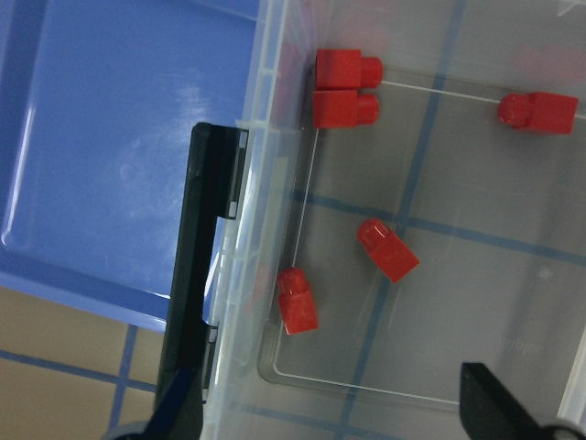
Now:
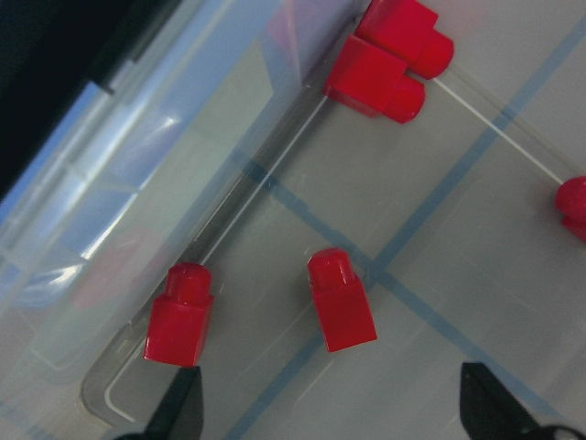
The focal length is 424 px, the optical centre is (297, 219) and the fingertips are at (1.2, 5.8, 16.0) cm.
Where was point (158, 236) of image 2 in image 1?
[266, 262]
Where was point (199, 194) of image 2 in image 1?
[275, 228]
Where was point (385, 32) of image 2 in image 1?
[333, 79]
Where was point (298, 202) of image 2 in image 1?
[333, 201]
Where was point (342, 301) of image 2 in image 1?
[388, 250]
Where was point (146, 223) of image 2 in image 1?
[261, 258]
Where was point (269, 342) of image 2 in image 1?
[356, 294]
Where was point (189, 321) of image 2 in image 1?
[303, 302]
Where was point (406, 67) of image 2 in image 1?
[356, 91]
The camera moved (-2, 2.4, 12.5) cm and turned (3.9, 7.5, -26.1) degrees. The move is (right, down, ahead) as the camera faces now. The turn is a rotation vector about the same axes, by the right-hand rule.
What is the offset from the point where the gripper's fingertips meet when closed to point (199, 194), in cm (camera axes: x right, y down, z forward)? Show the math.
In image 1: (275, 228)
Lens distortion: small
Corrected for the turn = (275, 228) rotated by (-3.9, -7.5, 26.1) degrees = (212, 233)
Disparity in y = 233 - 194 = 39 px
Pixels from centre = 233 - 219 = 14 px
Depth = (focal length * move down - pixels from centre * move ahead) / disparity = (424 * 2.4 - 14 * 12.5) / 39 = (1017.6 - 175) / 39 = 842.6 / 39 = 21.6 cm
Right of the camera = (x - centre x) * depth / focal length = (199 - 297) * 21.6 / 424 = -5.0 cm
Down from the camera = (y - centre y) * depth / focal length = (194 - 219) * 21.6 / 424 = -1.3 cm
From the fingertips = (right, down, depth) - fingertips = (-5.0, -1.3, 21.6) - (1.2, 5.8, 16.0) = (-6.2, -7.1, 5.6) cm
If I closed now, would that point be between the fingertips? no
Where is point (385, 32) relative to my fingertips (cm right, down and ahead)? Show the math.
In image 1: (333, 79)
Lens distortion: small
Corrected for the turn = (333, 79) rotated by (-3.9, -7.5, 26.1) degrees = (329, 128)
Disparity in y = 128 - 32 = 96 px
Pixels from centre = 128 - 219 = -91 px
Depth = (focal length * move down - pixels from centre * move ahead) / disparity = (424 * 2.4 - (-91) * 12.5) / 96 = (1017.6 - (-1137.5)) / 96 = 2155.1 / 96 = 22.4 cm
Right of the camera = (x - centre x) * depth / focal length = (385 - 297) * 22.4 / 424 = 4.6 cm
Down from the camera = (y - centre y) * depth / focal length = (32 - 219) * 22.4 / 424 = -9.9 cm
From the fingertips = (right, down, depth) - fingertips = (4.6, -9.9, 22.4) - (1.2, 5.8, 16.0) = (3.4, -15.7, 6.4) cm
If I closed now, would that point be between the fingertips? no
